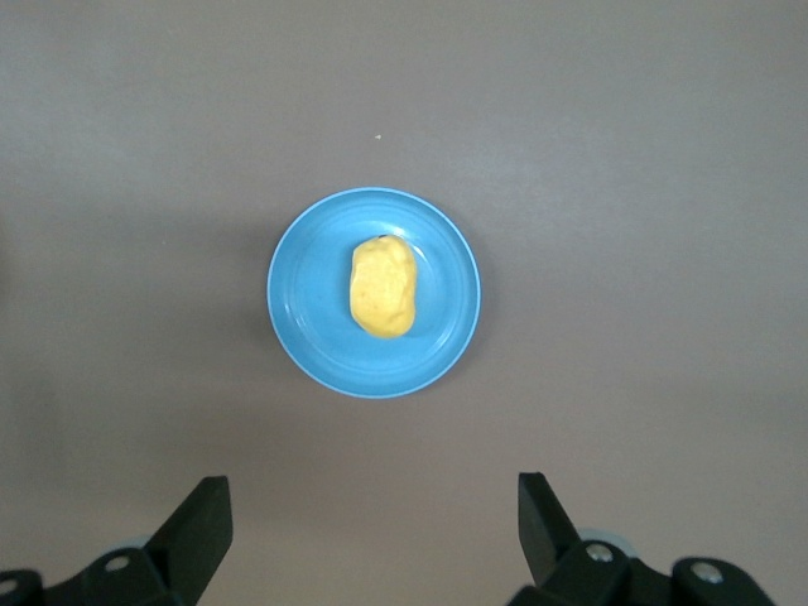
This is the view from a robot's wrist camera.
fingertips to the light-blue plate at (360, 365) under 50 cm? Yes.
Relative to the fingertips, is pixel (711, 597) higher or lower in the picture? Lower.
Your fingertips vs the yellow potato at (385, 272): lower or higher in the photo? Lower.
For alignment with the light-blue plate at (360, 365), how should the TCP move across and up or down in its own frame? 3.2 cm left, 3.5 cm down.
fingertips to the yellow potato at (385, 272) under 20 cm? No.
